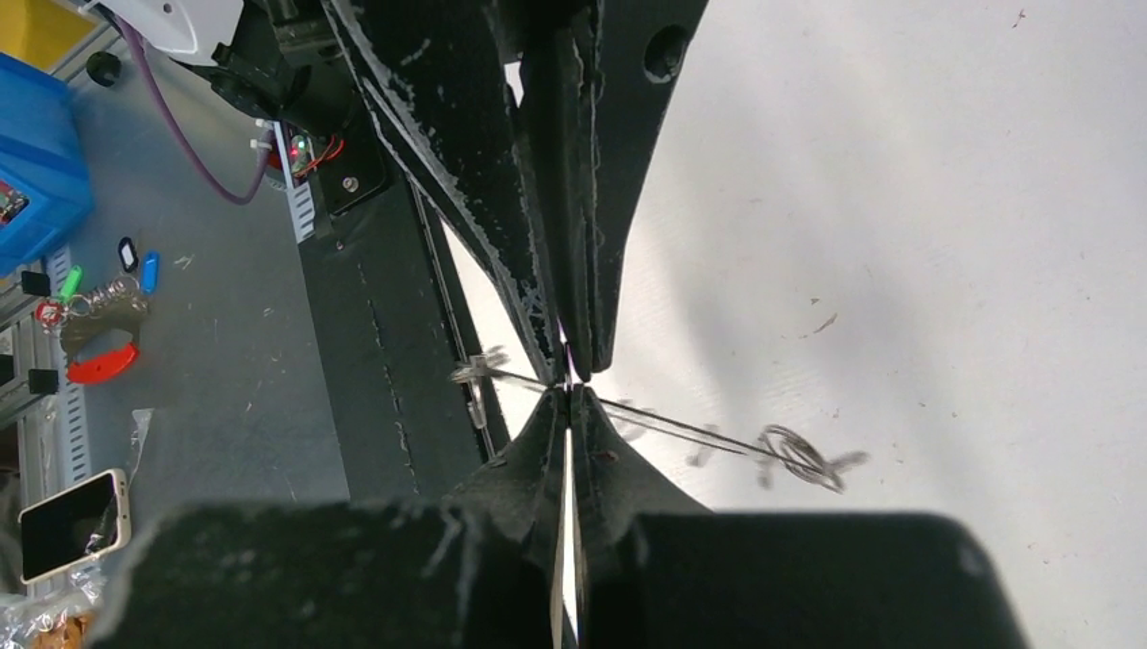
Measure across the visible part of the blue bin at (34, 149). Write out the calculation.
Real span ~ 22.8 cm
Edges: (46, 73), (46, 253)
Apparent span = 253 - 73 = 180 px
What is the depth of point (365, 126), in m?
0.529
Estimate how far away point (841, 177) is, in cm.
37.5
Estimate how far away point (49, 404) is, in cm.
66.5
